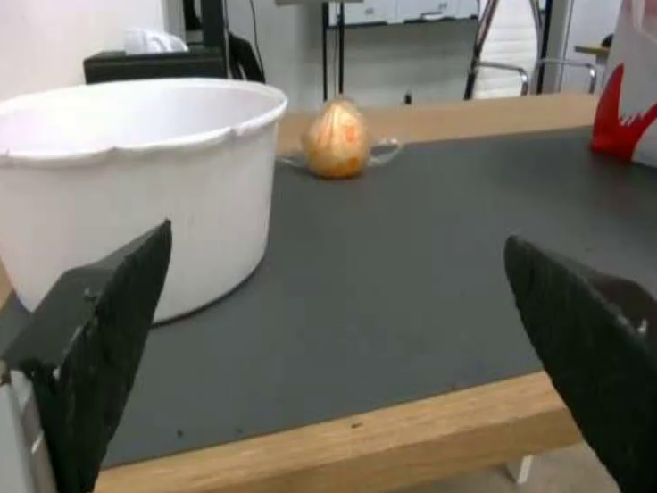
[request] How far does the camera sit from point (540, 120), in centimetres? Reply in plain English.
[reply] From where the picture was taken, point (540, 120) is about 74.7 cm away.
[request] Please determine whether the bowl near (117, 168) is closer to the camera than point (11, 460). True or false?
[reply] False
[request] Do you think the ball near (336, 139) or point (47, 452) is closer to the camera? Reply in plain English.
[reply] In the depth comparison of the ball near (336, 139) and point (47, 452), the closer one is point (47, 452).
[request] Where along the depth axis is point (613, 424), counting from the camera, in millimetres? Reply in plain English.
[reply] Looking through the camera, point (613, 424) is about 88 mm away.
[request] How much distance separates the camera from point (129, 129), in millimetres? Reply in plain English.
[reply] Point (129, 129) has a depth from the camera of 401 mm.
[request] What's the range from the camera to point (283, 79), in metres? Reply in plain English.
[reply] Relative to the camera, point (283, 79) sits at a depth of 2.999 m.
